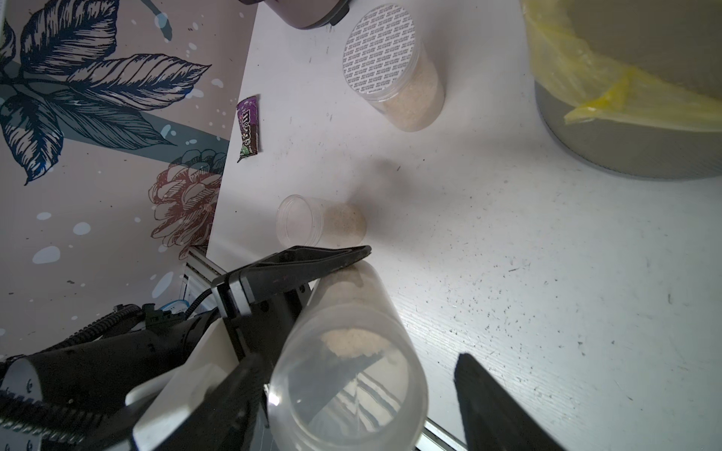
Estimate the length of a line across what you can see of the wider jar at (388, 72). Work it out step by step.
Real size ≈ 8.1 cm
Opposite edges: (354, 89), (426, 54)
Size in the image = √((426 − 354)² + (89 − 54)²) = 80 px
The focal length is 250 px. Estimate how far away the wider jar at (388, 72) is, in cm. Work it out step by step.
Distance = focal length × real size ÷ size in the image = 250 × 8.1 ÷ 80 = 25.3 cm
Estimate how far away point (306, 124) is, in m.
0.467
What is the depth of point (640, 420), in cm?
23.4
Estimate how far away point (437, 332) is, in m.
0.331
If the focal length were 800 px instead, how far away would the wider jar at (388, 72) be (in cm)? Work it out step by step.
Distance = focal length × real size ÷ size in the image = 800 × 8.1 ÷ 80 = 81.0 cm
